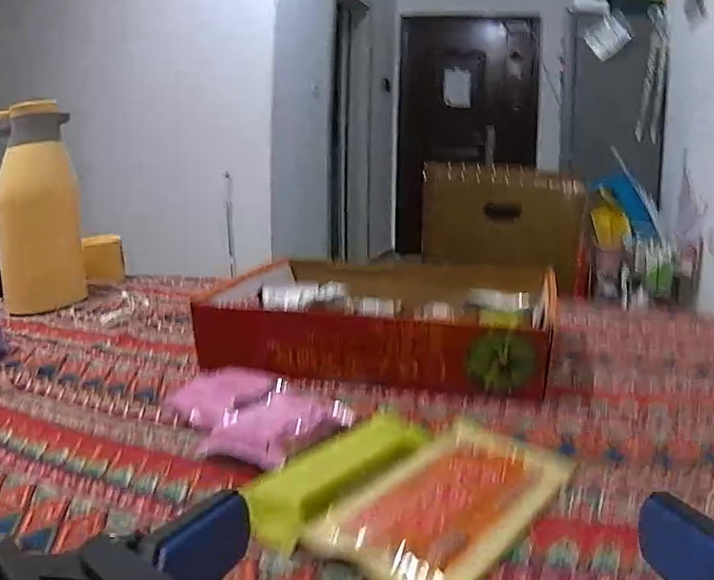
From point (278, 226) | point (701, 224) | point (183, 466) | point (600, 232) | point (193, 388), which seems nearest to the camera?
point (183, 466)

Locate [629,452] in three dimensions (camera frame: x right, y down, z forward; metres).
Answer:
(0.194, 0.115, 0.386)

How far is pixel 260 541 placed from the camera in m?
0.31

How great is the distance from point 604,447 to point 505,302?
267mm

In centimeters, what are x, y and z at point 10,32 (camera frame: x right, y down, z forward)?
(-251.1, -186.5, 346.2)

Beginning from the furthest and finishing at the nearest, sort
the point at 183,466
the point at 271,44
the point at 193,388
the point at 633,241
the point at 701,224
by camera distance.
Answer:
the point at 271,44 > the point at 633,241 > the point at 701,224 > the point at 193,388 > the point at 183,466

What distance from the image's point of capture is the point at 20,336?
0.70 metres

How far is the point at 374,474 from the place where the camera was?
0.36 metres

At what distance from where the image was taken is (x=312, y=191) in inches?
143.47

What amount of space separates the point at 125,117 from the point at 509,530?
352.1 centimetres

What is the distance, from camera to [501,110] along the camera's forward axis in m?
4.73

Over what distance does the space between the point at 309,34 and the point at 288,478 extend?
134.42 inches

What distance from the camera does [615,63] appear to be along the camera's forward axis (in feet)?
9.23

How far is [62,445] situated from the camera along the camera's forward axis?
41.9 centimetres

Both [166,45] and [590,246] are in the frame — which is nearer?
[590,246]

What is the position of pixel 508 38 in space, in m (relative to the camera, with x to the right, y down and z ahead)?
(1.179, -2.124, 4.567)

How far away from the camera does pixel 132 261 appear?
11.376 feet

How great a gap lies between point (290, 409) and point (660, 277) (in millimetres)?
1859

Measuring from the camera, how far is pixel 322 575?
0.28m

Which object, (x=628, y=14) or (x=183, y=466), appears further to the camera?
(x=628, y=14)

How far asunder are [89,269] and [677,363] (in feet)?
2.89

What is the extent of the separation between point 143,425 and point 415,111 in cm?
482.6

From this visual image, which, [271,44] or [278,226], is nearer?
[271,44]
